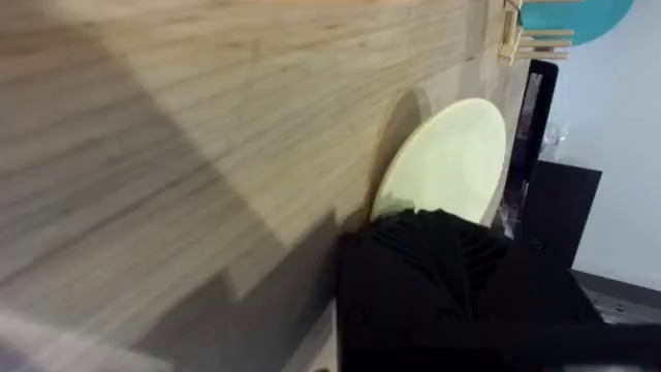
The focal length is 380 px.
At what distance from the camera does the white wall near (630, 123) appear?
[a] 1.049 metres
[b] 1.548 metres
b
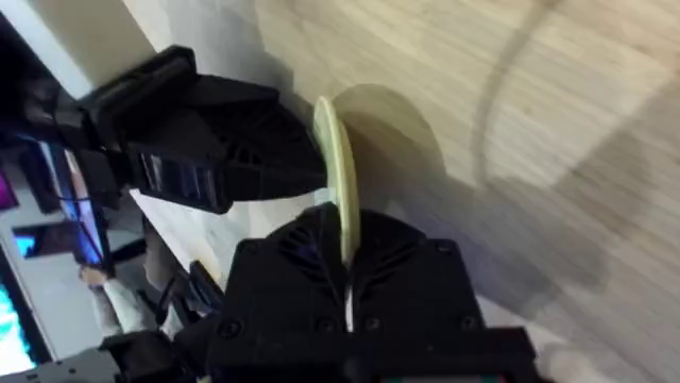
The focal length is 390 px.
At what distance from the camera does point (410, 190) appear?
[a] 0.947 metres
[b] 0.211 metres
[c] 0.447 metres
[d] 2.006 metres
b
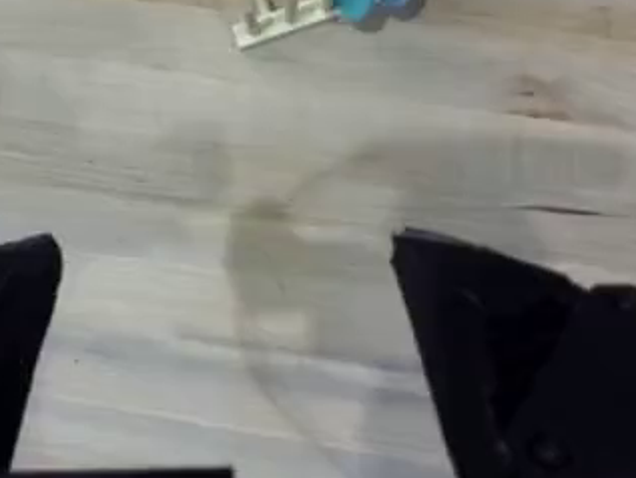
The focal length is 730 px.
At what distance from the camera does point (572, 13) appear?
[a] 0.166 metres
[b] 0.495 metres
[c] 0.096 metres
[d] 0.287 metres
b
